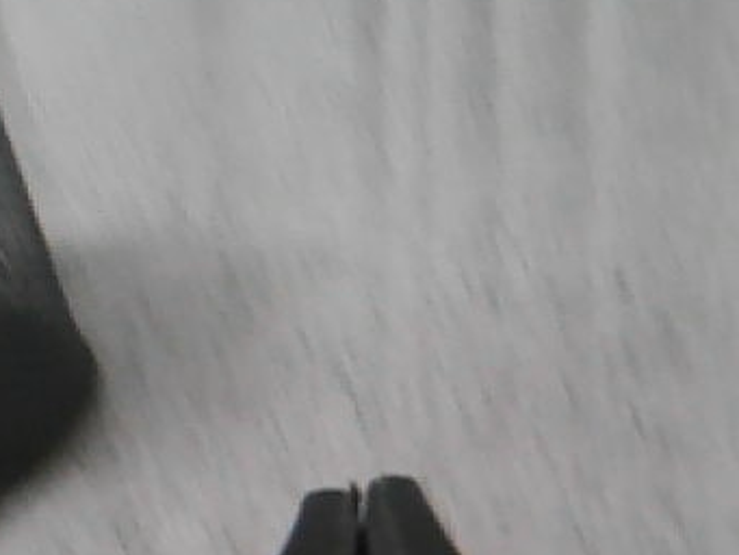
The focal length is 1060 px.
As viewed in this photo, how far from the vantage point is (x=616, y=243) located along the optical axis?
260 millimetres

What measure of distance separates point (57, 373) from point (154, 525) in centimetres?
4.2

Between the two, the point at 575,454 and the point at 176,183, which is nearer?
the point at 575,454

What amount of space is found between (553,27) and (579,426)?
210 millimetres

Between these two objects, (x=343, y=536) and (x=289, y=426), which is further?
(x=289, y=426)

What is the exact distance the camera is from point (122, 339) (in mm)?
252

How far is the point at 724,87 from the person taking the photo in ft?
1.06

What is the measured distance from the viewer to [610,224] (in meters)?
0.27

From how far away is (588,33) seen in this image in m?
0.37

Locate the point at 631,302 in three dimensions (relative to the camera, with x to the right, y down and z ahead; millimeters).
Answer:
(59, 6, 239)

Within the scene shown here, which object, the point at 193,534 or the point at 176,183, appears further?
the point at 176,183

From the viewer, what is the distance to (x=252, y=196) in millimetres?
303

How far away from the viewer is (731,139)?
11.71 inches

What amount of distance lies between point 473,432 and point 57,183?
0.17 m

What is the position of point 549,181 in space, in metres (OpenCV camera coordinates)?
(0.049, -0.026, 0.290)

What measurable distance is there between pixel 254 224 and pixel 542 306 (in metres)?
0.09

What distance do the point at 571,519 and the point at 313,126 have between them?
0.18 m

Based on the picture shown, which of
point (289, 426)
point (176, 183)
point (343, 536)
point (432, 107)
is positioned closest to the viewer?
point (343, 536)

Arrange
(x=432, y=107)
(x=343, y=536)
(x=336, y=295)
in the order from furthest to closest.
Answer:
(x=432, y=107)
(x=336, y=295)
(x=343, y=536)

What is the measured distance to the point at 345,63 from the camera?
1.229 feet

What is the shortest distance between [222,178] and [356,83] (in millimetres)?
71

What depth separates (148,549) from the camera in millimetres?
196

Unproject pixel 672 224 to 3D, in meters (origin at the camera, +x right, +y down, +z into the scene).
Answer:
(0.075, -0.013, 0.264)
